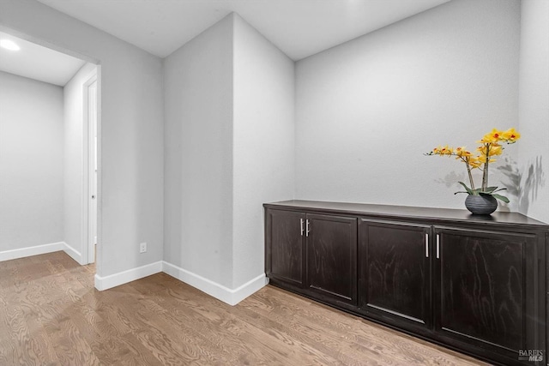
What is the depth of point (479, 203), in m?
1.627
